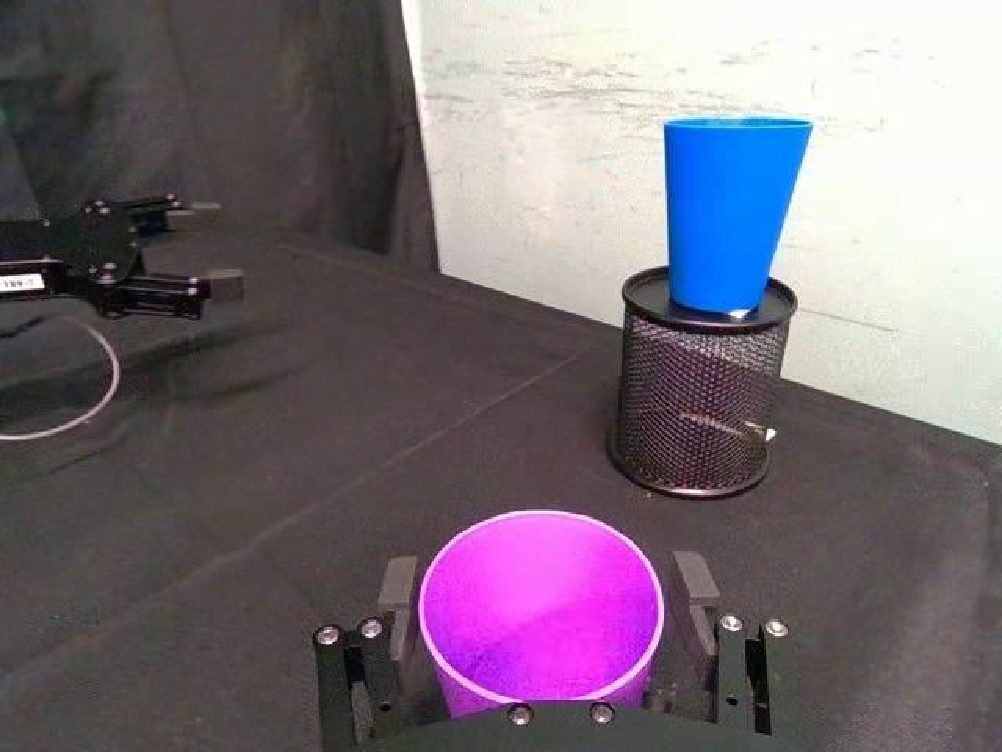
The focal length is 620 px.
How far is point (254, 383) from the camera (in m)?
0.45
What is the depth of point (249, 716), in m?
0.22
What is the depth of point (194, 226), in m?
0.41
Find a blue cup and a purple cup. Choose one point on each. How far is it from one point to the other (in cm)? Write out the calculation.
Blue cup: pixel (731, 168), depth ≈ 25.5 cm
Purple cup: pixel (540, 603), depth ≈ 20.2 cm
Difference in the image plane ≈ 18.1 cm
Depth difference = 25.5 − 20.2 = 5.3 cm
Distance = √(difference in the image plane² + depth difference²) = √(18.1² + 5.3²) = 18.9 cm
